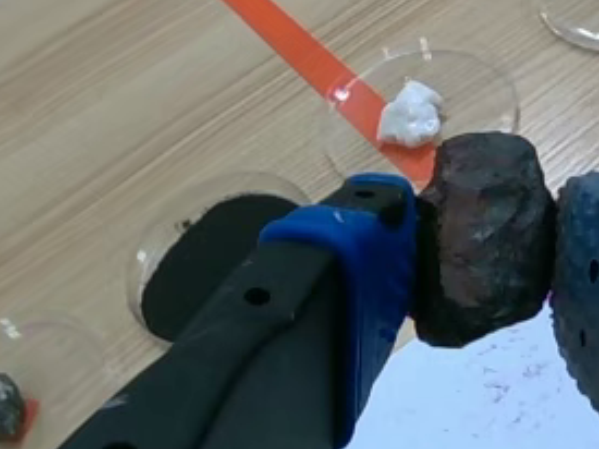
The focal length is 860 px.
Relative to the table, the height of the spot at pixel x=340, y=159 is 0.0 centimeters.
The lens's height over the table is 28.8 centimeters.
